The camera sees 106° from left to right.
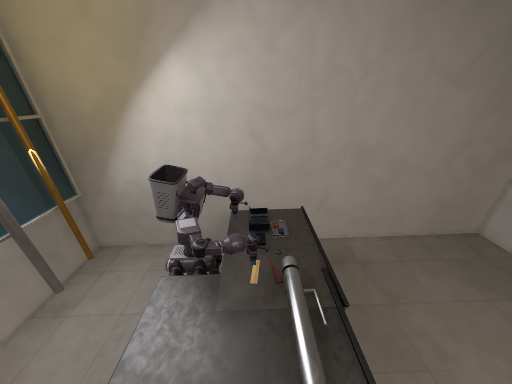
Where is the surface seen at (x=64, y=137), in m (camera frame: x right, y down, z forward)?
(-2.184, -0.621, 2.189)

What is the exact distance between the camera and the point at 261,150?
2311 millimetres

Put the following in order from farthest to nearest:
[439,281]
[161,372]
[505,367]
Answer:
[439,281]
[505,367]
[161,372]

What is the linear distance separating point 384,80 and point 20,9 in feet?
11.368

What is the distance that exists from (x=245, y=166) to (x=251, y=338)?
175.0 centimetres

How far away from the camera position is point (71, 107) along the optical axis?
2.053 m

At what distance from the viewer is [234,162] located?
7.776 ft

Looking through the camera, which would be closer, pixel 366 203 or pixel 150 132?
pixel 150 132

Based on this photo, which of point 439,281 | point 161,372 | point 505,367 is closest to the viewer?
point 161,372

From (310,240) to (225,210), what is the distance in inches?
51.72

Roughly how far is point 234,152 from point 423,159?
93.13 inches

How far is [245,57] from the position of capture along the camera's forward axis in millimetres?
1891

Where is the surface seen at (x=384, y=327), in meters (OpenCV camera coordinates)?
(1.213, 1.279, 1.813)

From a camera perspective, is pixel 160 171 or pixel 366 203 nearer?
pixel 160 171

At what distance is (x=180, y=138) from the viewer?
2225 millimetres

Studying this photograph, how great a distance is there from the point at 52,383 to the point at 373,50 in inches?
158.26

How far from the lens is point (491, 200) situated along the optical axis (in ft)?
8.890

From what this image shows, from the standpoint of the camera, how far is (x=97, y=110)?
207.2cm

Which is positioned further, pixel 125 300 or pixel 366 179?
pixel 366 179

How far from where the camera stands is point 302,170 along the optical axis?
243.9cm

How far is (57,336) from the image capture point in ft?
5.941

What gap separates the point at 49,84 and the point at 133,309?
247.0 centimetres

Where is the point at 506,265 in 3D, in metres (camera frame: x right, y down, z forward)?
(3.149, 0.924, 2.414)
